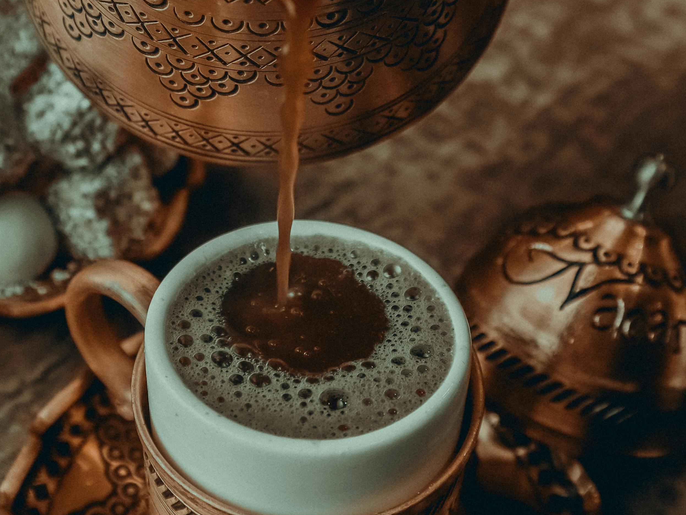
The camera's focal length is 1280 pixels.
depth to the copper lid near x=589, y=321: 28.0 centimetres
